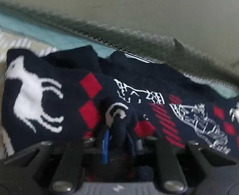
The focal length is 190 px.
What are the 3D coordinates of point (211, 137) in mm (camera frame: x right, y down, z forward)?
(111, 50, 206)

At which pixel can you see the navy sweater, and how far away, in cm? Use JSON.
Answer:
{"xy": [52, 98], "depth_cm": 14.0}

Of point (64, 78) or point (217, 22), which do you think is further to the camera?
point (217, 22)

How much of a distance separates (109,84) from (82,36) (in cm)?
14.1

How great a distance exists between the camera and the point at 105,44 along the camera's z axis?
0.294m

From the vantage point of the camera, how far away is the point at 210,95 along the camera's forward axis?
291 millimetres

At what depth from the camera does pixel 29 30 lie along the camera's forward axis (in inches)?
8.58

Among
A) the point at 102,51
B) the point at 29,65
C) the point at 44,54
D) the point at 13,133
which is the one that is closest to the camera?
the point at 13,133

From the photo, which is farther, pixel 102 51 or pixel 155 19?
pixel 155 19

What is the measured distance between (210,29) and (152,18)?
0.457ft

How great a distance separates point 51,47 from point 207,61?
1.016ft

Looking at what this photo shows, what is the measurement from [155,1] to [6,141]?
0.298 meters

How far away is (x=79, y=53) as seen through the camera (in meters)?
0.188

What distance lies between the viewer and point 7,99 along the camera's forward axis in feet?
0.386

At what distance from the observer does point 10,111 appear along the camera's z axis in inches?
4.48

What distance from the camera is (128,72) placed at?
21.7 centimetres

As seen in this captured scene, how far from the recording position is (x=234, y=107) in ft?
0.927

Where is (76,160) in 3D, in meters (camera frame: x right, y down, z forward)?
(-0.019, 0.028, 0.078)
